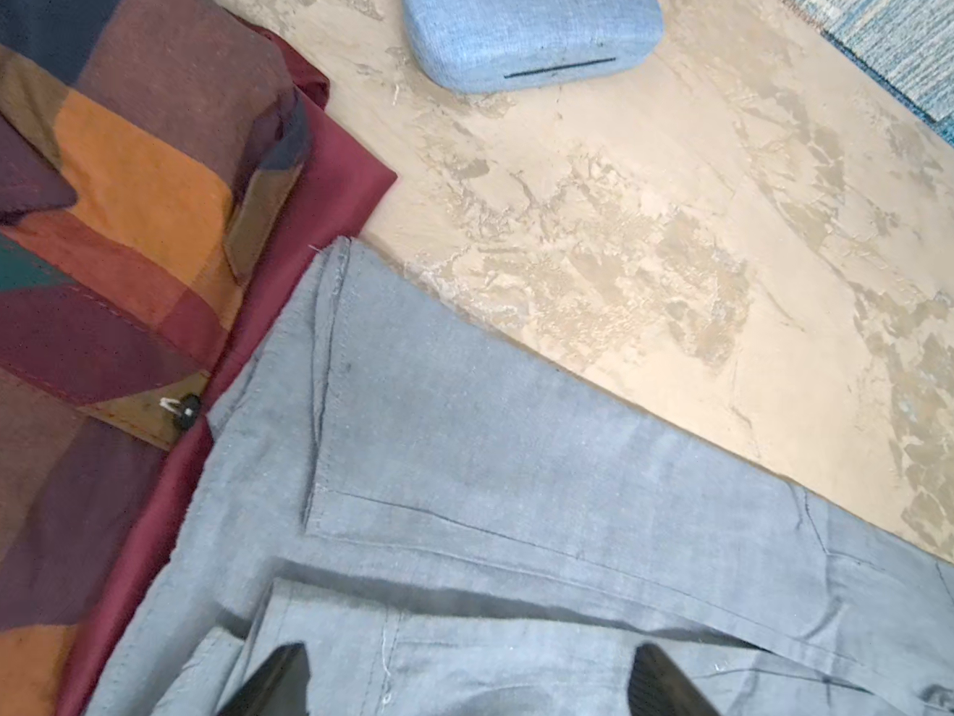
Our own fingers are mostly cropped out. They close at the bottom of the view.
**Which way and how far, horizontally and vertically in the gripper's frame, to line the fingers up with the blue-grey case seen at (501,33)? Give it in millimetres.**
right 22 mm / up 130 mm

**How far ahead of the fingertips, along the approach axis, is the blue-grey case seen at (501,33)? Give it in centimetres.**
23.5 cm

